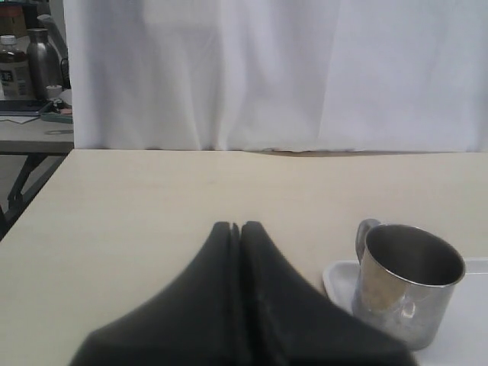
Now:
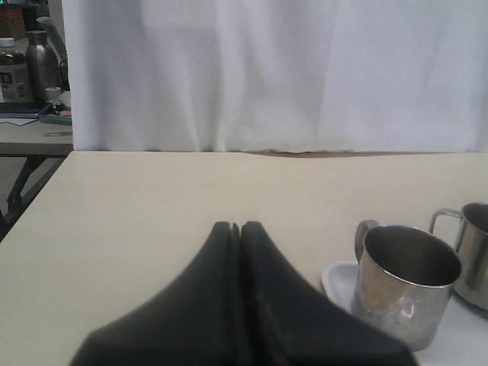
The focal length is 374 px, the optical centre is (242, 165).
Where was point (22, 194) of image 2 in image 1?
[23, 192]
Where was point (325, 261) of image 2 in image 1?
[326, 261]
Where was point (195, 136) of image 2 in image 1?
[196, 134]
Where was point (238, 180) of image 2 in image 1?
[239, 179]
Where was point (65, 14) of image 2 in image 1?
[66, 12]
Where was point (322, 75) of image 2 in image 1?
[324, 74]
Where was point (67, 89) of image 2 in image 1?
[68, 87]
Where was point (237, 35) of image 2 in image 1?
[238, 34]
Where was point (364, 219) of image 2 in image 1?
[366, 218]
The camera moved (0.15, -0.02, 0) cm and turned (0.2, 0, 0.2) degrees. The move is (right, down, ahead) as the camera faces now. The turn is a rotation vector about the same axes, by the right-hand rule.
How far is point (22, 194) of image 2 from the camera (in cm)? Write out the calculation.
Match in image 1: (23, 192)
Lens distortion: small
Without the rotation = (23, 192) rotated by (-0.2, 0, -0.2) degrees = (23, 194)
Shift in x = 23 - 22 = 1 px, too small to triangulate
Depth ~ 99.1 cm
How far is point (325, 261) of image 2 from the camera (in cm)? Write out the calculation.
Match in image 1: (326, 261)
Lens distortion: small
Without the rotation = (326, 261) rotated by (-0.2, 0, -0.2) degrees = (326, 262)
Shift in x = 326 - 325 = 1 px, too small to triangulate
Depth ~ 43.8 cm
